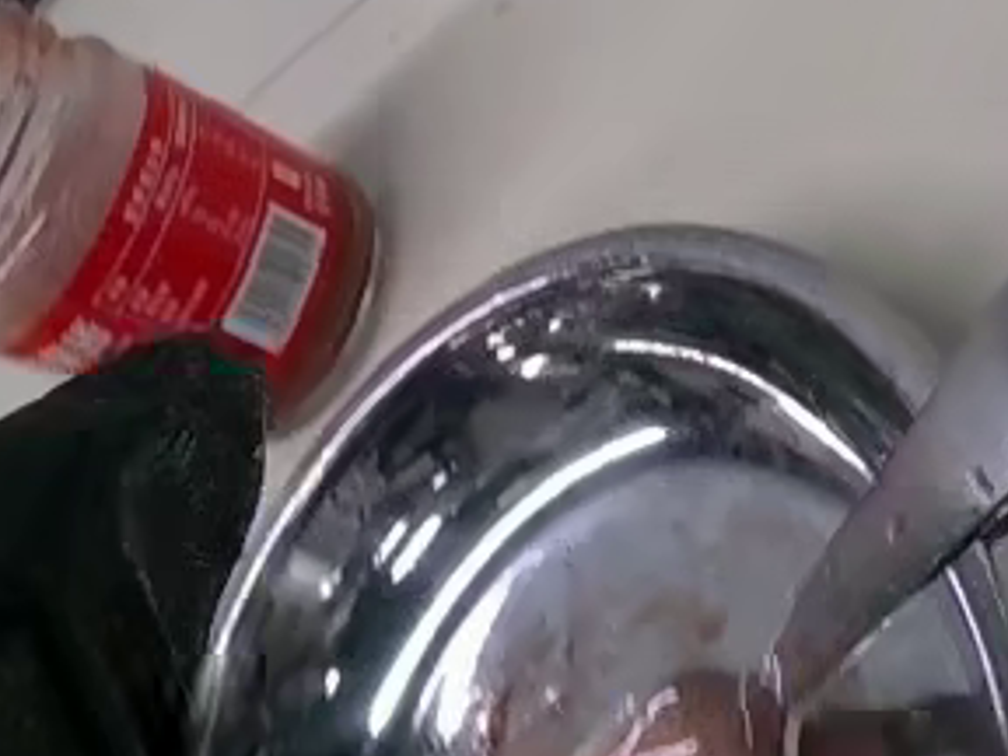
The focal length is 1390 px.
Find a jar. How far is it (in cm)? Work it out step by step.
Position in the image: (68, 208)
Edges: (45, 365), (185, 86)
Size in the image = sqrt((185 - 45)^2 + (365 - 86)^2) = 312 px
Actual size: about 5.4 cm
Depth = focal length * actual size / size in the image = 1390 * 5.4 / 312 = 24.1 cm
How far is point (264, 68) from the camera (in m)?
0.35
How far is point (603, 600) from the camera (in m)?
0.18
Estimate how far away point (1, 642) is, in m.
0.07
